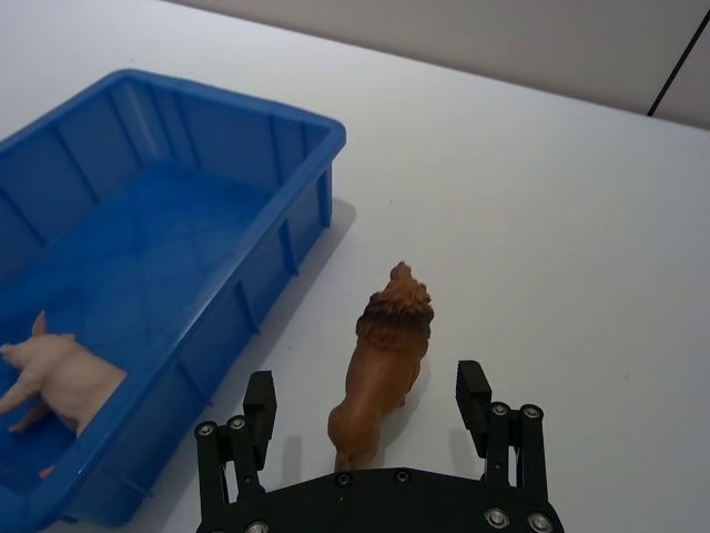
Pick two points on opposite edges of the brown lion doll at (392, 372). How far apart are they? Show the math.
Actual size ≈ 3.0 cm
Endpoints: (351, 360), (415, 379)
Size in the image = sqrt((415 - 351)^2 + (379 - 360)^2) = 67 px
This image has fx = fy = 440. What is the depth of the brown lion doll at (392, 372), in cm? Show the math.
Distance = focal length * actual size / size in the image = 440 * 3.0 / 67 = 19.7 cm
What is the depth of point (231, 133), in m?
0.299
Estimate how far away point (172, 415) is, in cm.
19.6
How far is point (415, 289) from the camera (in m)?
0.190
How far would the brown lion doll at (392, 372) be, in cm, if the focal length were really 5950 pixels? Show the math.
Distance = focal length * actual size / size in the image = 5950 * 3.0 / 67 = 266.4 cm
